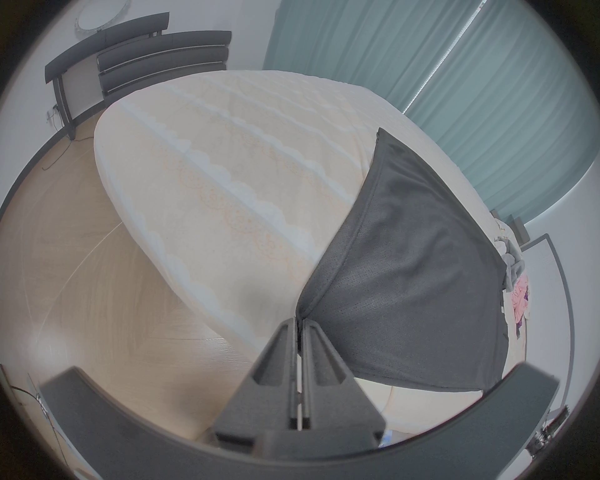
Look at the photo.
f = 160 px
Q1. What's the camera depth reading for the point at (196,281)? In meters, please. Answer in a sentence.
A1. That's 0.096 m.

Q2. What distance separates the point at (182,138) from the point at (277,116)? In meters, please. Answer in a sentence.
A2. I'd say 0.136 m.

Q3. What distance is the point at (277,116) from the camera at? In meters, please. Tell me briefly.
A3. Depth: 0.197 m.

